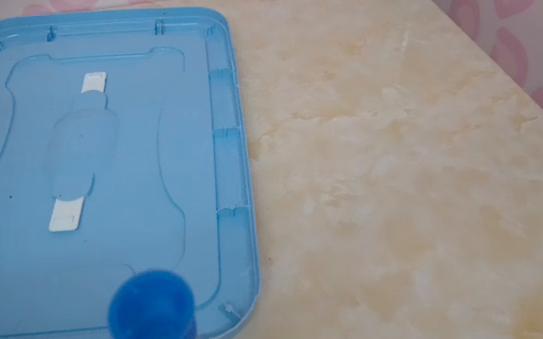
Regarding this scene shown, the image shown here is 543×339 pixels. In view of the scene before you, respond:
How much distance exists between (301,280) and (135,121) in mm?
178

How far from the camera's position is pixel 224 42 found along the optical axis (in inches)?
17.29

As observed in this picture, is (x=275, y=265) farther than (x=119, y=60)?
No

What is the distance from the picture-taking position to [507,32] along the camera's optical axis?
50.6 centimetres

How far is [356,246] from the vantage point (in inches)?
11.78

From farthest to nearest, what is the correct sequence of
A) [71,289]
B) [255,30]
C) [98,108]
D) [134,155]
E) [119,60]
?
[255,30], [119,60], [98,108], [134,155], [71,289]

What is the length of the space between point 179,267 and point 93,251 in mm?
55

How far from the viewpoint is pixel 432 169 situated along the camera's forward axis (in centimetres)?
34.7

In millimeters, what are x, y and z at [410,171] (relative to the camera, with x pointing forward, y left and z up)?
(345, -98, -1)

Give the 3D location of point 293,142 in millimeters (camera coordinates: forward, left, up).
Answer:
(361, -16, 19)

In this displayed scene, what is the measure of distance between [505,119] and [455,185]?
0.290 feet

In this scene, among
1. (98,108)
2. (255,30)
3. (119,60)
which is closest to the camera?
(98,108)

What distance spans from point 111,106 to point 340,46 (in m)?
0.219

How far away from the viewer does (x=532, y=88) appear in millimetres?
484

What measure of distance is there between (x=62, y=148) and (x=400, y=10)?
1.186 ft

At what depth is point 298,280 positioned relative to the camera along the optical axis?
0.918 feet

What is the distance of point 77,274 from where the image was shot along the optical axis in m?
0.269

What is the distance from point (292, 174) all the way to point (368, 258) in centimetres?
8.0

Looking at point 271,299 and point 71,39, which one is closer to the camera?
point 271,299

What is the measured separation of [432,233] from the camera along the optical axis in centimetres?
30.9

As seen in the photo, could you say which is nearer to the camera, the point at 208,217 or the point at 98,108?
the point at 208,217

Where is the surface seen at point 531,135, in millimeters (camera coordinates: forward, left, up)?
(376, -197, 24)

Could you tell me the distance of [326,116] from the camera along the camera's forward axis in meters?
0.384
